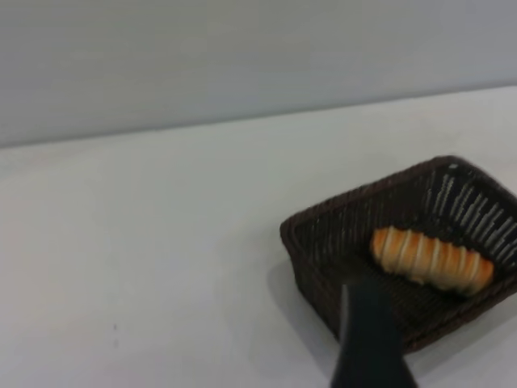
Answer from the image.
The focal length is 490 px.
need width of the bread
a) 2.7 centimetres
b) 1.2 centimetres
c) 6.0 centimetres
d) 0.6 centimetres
c
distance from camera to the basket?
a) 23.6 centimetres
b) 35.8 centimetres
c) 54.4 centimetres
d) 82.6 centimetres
c
